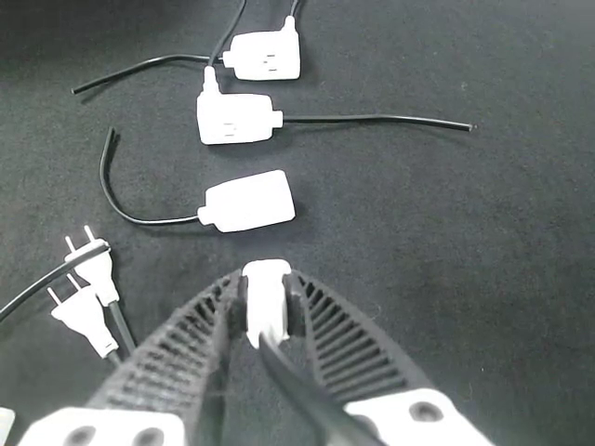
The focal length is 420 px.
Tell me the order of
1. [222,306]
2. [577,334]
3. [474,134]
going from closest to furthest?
[222,306]
[577,334]
[474,134]

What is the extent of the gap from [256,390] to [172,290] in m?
0.074

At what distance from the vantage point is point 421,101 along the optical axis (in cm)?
28.7

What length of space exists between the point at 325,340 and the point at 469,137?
0.216 metres

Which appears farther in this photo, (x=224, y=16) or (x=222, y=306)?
(x=224, y=16)

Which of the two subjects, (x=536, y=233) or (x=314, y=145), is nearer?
(x=536, y=233)

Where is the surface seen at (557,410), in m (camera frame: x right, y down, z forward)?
(0.126, 0.092, 0.201)

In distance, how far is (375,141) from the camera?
27.6 centimetres

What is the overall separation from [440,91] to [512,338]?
166 mm

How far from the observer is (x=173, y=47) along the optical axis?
0.328m

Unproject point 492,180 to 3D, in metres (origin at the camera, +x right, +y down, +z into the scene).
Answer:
(0.121, -0.022, 0.257)

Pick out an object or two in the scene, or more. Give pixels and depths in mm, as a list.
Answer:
- smooth white plug (267, 311): 123 mm

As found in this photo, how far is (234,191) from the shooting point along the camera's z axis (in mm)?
243

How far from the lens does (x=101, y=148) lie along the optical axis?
11.44 inches

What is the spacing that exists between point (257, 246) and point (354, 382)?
0.167 m

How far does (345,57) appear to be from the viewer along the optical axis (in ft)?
1.021

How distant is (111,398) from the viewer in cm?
8.5

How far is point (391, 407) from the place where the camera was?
0.080 metres
